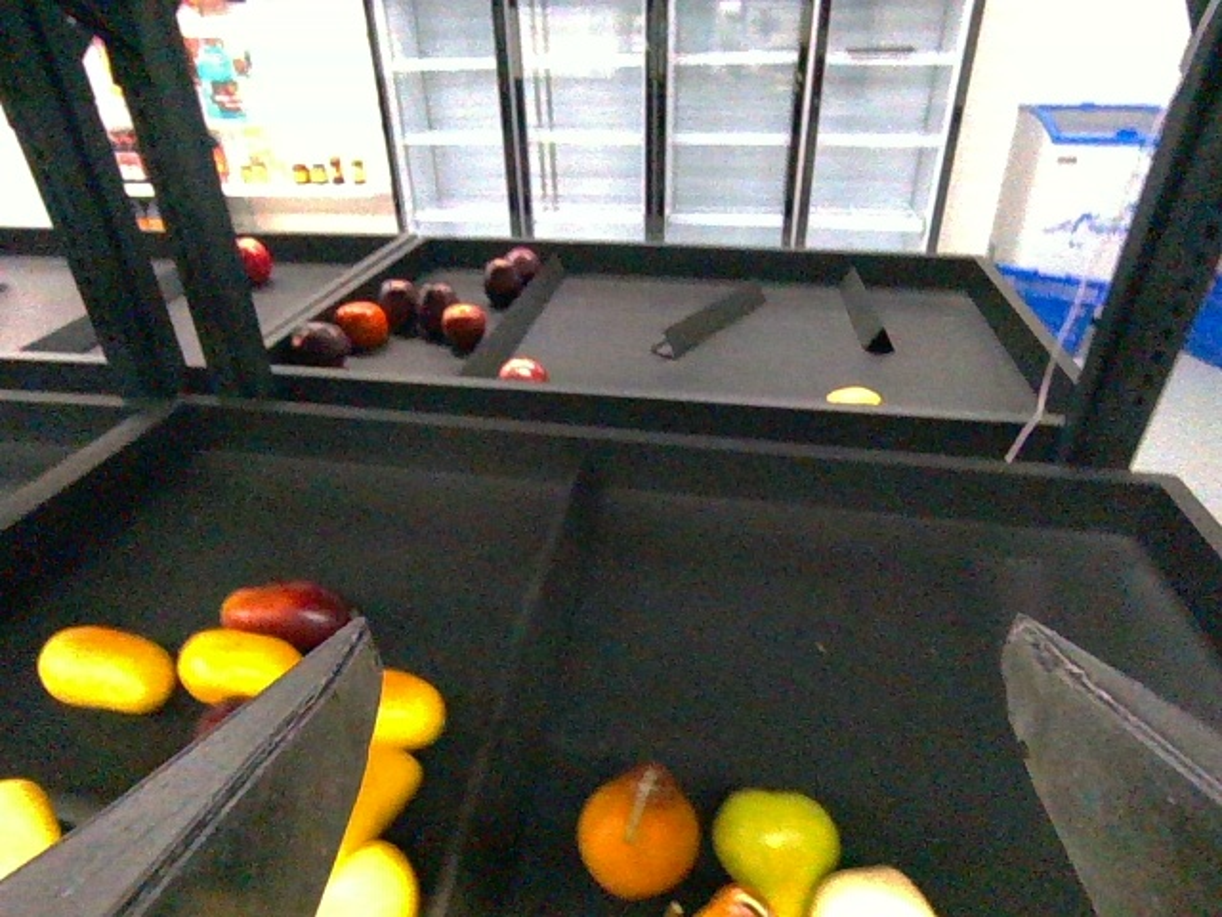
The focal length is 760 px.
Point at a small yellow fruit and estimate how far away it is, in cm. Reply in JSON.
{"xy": [90, 667], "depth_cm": 60.4}
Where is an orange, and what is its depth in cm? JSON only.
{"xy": [638, 826], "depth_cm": 46.8}
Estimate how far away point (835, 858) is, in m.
0.48
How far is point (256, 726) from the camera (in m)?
0.08
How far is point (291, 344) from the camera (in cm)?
115.5
